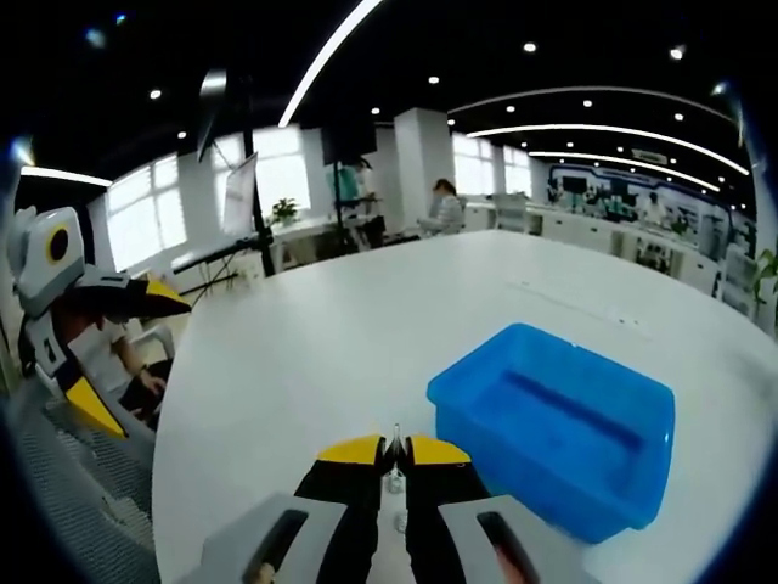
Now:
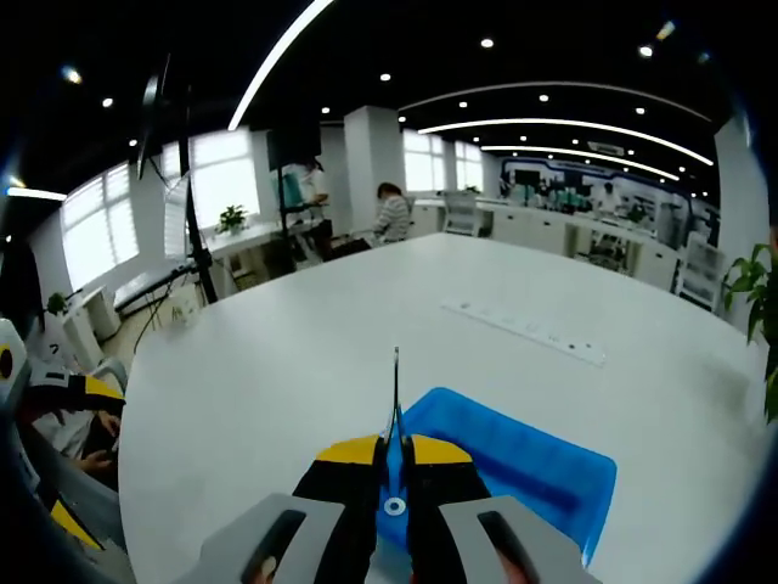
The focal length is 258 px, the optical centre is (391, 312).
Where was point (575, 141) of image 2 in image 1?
[620, 149]
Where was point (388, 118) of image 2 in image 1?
[437, 121]
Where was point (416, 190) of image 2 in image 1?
[466, 193]
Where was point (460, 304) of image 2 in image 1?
[520, 282]
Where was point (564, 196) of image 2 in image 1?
[610, 204]
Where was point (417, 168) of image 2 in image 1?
[467, 172]
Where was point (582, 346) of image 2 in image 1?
[631, 322]
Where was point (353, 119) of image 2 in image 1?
[402, 121]
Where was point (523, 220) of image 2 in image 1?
[571, 226]
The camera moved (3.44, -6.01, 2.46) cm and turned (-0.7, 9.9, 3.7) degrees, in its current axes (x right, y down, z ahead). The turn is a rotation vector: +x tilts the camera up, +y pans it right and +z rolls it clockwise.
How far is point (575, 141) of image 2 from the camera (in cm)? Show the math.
Match in image 1: (620, 149)
Lens distortion: too large to triangulate
Depth ≈ 346.3 cm
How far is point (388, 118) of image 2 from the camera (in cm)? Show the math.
Match in image 1: (437, 121)
Lens distortion: too large to triangulate
Depth ≈ 335.3 cm
